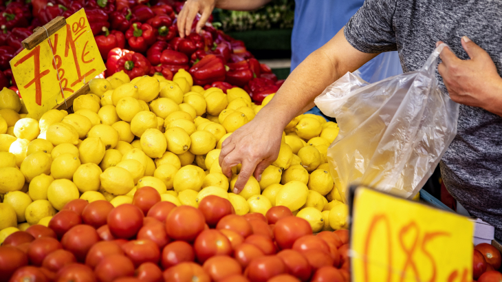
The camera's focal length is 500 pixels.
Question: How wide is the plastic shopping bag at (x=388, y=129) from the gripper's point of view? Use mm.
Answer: 269 millimeters.

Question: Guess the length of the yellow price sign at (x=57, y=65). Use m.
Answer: 0.239 meters.

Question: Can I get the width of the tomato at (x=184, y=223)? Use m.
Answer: 0.062 meters.

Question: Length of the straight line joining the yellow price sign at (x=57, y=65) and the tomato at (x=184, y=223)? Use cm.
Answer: 64.7 centimeters.

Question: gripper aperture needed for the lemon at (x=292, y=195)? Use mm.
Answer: 56 millimeters.

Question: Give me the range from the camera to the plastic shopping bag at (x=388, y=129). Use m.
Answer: 0.960 meters.

